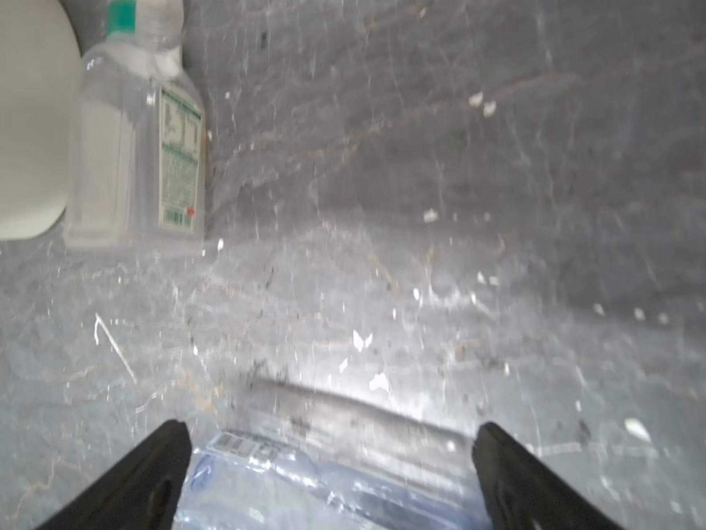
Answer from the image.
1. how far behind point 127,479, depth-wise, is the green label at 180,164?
4.0 inches.
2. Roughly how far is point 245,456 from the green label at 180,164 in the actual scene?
7.3 inches.
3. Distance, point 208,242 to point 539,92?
8.0 inches.
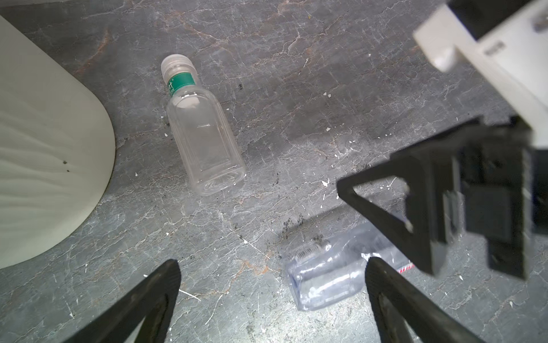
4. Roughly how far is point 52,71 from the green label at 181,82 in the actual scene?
4.2 inches.
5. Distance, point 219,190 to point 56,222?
6.1 inches.
